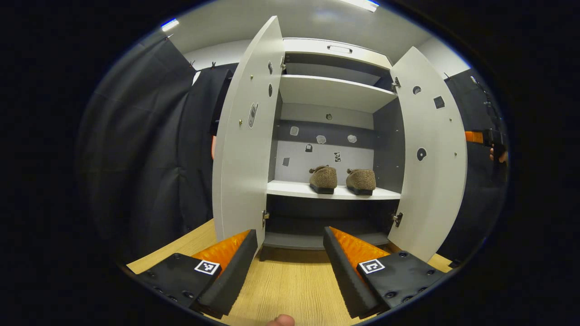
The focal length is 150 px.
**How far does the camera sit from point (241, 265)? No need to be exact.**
about 84 millimetres

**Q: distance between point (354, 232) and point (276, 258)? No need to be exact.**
about 357 millimetres

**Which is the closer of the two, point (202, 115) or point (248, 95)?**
point (248, 95)

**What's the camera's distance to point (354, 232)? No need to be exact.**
about 528 millimetres

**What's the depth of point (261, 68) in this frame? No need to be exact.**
about 238 millimetres

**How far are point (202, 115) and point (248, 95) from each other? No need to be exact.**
about 873 millimetres

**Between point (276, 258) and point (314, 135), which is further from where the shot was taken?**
point (314, 135)

